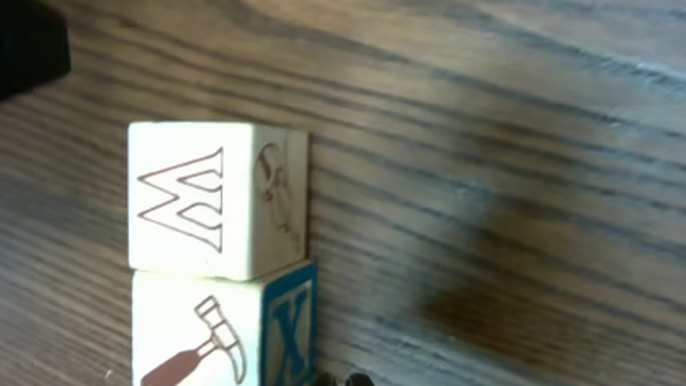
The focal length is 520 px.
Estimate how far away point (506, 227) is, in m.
0.11
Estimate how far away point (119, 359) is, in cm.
15.0
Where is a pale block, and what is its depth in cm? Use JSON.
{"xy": [216, 172], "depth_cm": 10.0}
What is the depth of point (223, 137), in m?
0.10
